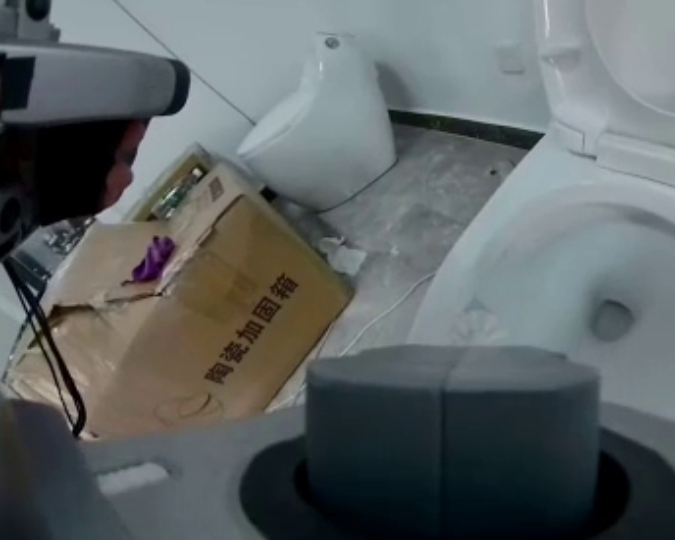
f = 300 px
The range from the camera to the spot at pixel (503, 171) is 0.872 meters.
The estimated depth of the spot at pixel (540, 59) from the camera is 0.249 meters.
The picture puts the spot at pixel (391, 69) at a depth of 1.182 meters.
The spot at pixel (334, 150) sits 1.149 meters from the camera.
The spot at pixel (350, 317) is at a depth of 0.945 meters.
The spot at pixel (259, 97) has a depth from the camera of 1.563 meters.
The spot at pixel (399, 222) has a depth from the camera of 1.052 meters.
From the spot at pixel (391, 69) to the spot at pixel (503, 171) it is 0.741 meters.
